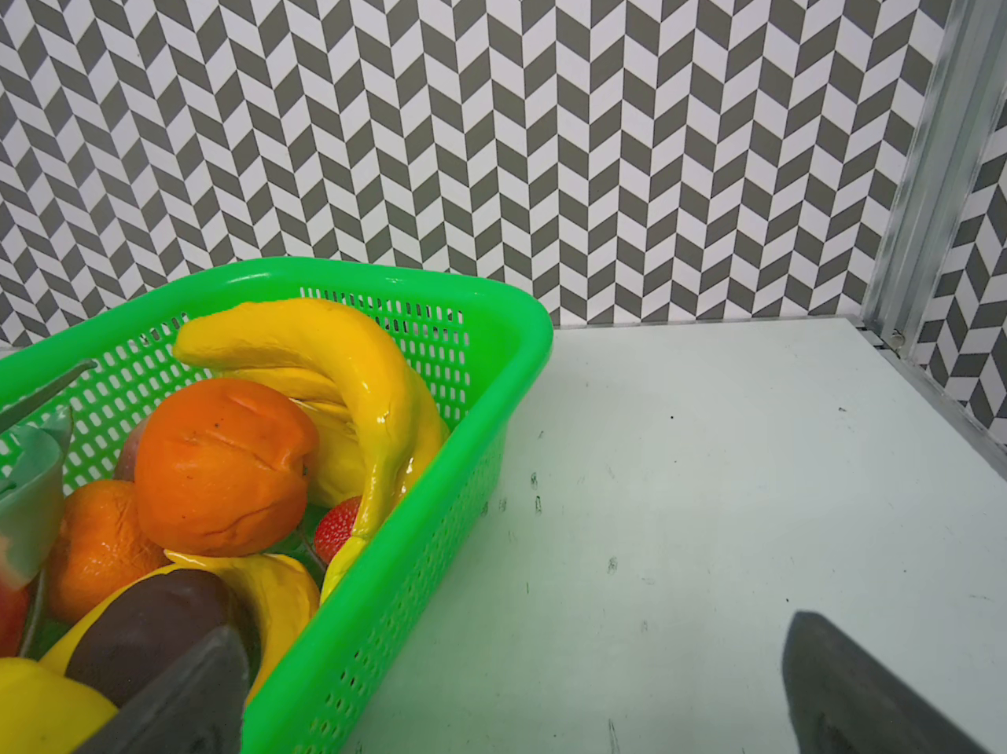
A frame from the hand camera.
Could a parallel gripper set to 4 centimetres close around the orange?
no
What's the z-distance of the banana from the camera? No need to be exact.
approximately 24 centimetres
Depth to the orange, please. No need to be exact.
approximately 21 centimetres
